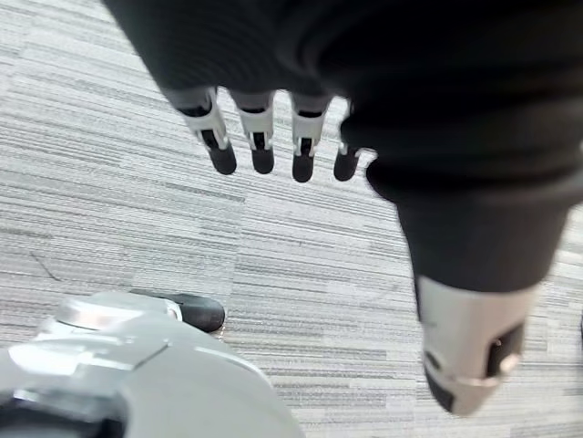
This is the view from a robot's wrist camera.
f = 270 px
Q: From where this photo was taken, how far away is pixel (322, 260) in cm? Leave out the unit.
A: 58
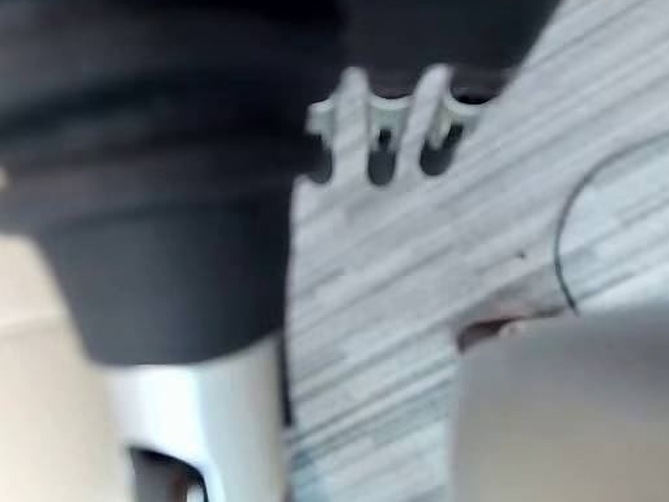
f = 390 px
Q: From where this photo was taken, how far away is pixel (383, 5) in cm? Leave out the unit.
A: 6
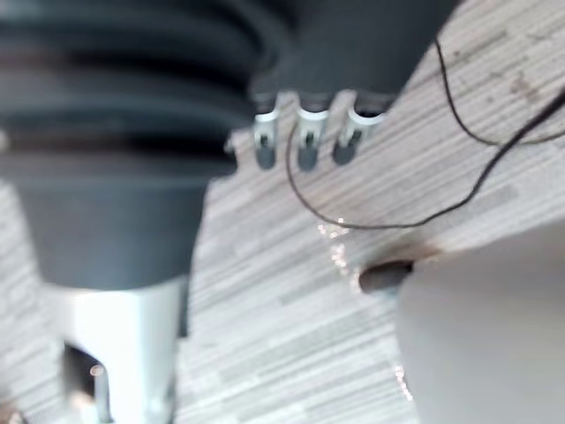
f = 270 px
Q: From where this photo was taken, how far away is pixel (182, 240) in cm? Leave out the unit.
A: 7
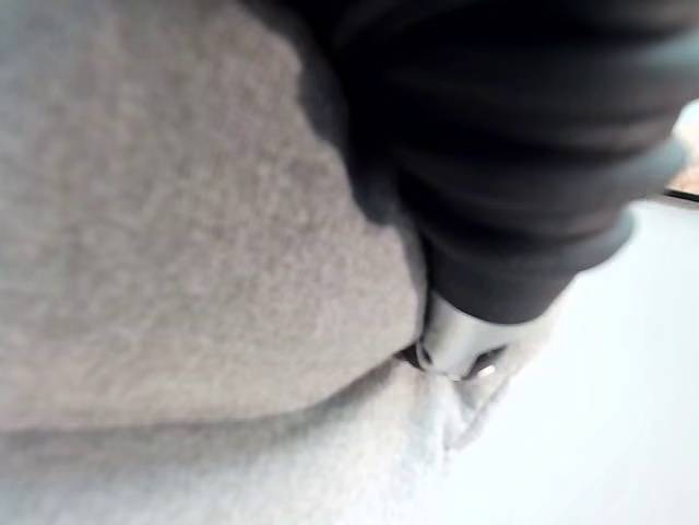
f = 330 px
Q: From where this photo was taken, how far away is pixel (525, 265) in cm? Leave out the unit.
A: 6
